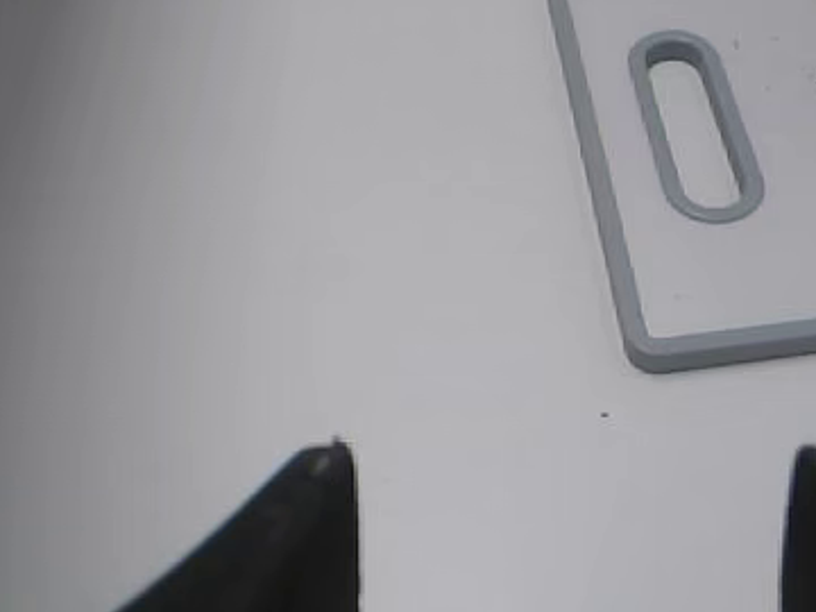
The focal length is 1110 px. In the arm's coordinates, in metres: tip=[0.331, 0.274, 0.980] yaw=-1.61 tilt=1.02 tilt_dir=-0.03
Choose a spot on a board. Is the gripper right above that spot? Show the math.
Board: at (610, 153)
Spot straight below the gripper: below the image
Error right in the image ≈ 0.019 m
Error up in the image ≈ 0.260 m
Image right, in the arm's axes = (cos(yaw), sin(yaw)) = (cos(-1.61), sin(-1.61)) = (-0.039, -0.999)
Image up, in the arm's axes = (-sin(yaw), cos(yaw)) = (0.999, -0.039)
Move = error right × image right + error up × image up = 0.019 × (-0.039, -0.999) + 0.260 × (0.999, -0.039) = (0.259, -0.029) m
Goal = tip + move = (0.331, 0.274) + (0.259, -0.029) = (0.590, 0.245) m
Length of the move = √(0.259² + (-0.029)²) = 0.261 m
Lined up (within 0.02 m)? 0.261 ≥ 0.02, so no
